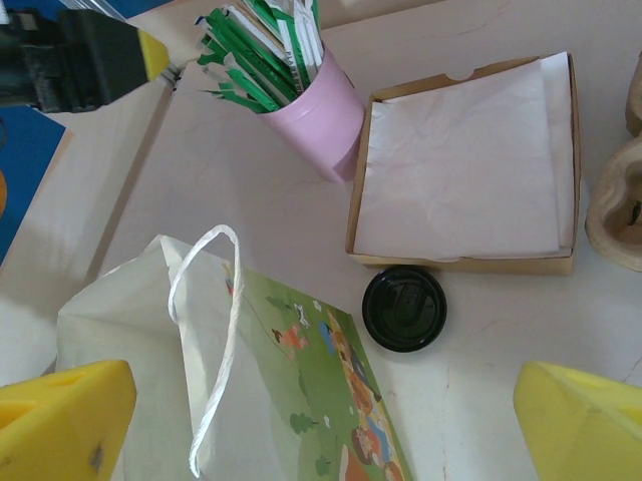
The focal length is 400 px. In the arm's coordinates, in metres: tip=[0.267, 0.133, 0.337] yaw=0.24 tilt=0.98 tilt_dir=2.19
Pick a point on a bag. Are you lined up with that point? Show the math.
Bag: at (301, 401)
Spot straight below the gripper: (495, 407)
Gap right in the picture ≈ -0.105 m
Gap up in the picture ≈ 0.001 m
Picture right, in the arm's axes = (cos(yaw), sin(yaw)) = (cos(0.24), sin(0.24)) = (0.971, 0.238)
Picture up, in the arm's axes = (-sin(yaw), cos(yaw)) = (-0.238, 0.971)
Move = gap right · picture right + gap up · picture up = -0.105 · (0.971, 0.238) + 0.001 · (-0.238, 0.971) = (-0.102, -0.024) m
Goal = tip + move = (0.267, 0.133) + (-0.102, -0.024) = (0.165, 0.109) m
Length of the move = √((-0.102)² + (-0.024)²) = 0.105 m
Lined up (within 0.02 m)? 0.105 ≥ 0.02, so no
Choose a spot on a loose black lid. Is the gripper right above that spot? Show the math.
Loose black lid: at (404, 308)
Spot straight below the gripper: (495, 407)
Gap right in the picture ≈ -0.074 m
Gap up in the picture ≈ 0.098 m
Picture right, in the arm's axes = (cos(yaw), sin(yaw)) = (cos(0.24), sin(0.24)) = (0.971, 0.238)
Picture up, in the arm's axes = (-sin(yaw), cos(yaw)) = (-0.238, 0.971)
Move = gap right · picture right + gap up · picture up = -0.074 · (0.971, 0.238) + 0.098 · (-0.238, 0.971) = (-0.095, 0.078) m
Goal = tip + move = (0.267, 0.133) + (-0.095, 0.078) = (0.172, 0.211) m
Length of the move = √((-0.095)² + 0.078²) = 0.123 m
Lined up (within 0.02 m)? 0.123 ≥ 0.02, so no
